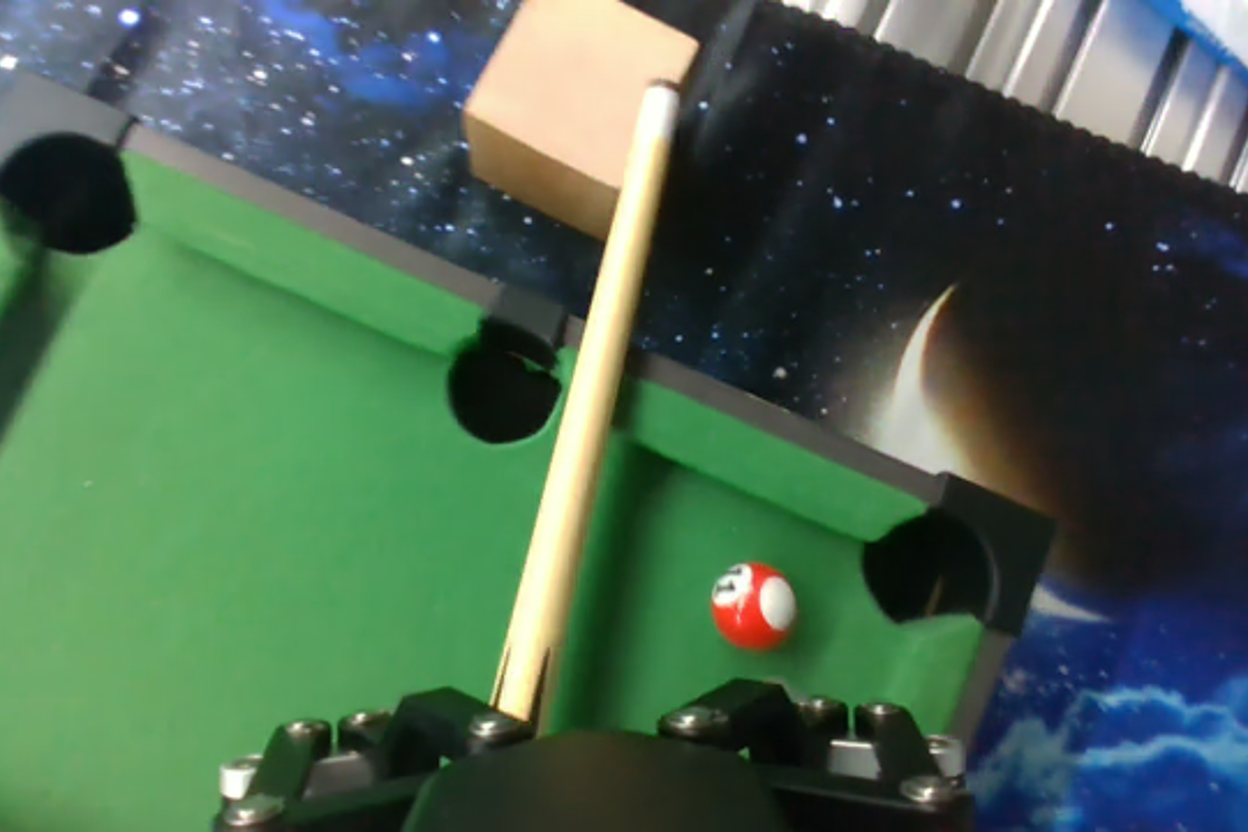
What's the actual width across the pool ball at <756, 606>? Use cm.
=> about 2.4 centimeters
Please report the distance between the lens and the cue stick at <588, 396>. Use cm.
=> about 30.3 centimeters
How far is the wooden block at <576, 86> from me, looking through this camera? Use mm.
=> about 342 millimeters
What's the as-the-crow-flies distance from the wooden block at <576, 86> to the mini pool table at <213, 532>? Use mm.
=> about 181 millimeters
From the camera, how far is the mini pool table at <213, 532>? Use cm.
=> about 31.7 centimeters
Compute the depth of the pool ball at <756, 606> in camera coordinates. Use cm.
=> about 30.1 centimeters
